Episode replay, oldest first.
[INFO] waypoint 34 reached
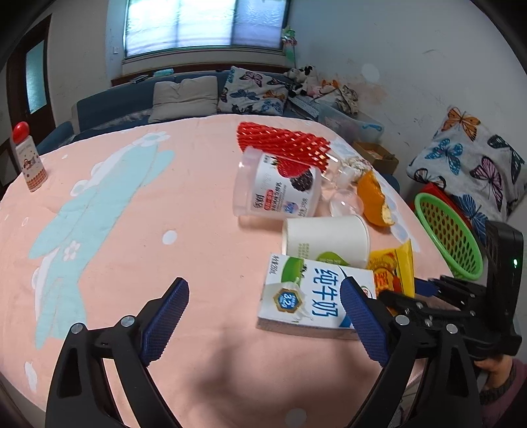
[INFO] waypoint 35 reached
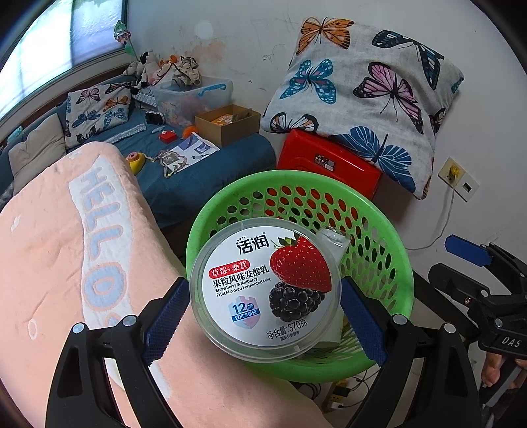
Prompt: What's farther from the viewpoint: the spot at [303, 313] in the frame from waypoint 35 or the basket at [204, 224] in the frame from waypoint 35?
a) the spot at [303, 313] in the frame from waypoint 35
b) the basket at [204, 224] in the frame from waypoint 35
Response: b

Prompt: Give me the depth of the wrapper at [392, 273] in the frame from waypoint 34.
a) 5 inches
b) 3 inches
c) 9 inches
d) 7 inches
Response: d

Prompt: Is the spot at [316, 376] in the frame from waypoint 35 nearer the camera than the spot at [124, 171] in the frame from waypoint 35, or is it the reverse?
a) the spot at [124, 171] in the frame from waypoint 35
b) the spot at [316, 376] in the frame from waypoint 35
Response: b

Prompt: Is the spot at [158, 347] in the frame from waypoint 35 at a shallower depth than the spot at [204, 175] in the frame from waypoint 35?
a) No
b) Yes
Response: b

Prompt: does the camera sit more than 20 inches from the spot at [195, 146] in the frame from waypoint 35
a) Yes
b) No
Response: a

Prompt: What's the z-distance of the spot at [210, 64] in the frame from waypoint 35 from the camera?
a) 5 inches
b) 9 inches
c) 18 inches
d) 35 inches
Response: d

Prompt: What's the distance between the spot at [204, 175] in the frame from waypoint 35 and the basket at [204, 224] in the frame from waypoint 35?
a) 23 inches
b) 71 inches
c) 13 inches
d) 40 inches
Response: a

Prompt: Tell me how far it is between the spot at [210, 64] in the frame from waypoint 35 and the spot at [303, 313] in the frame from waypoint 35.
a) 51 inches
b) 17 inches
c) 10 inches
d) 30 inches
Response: a

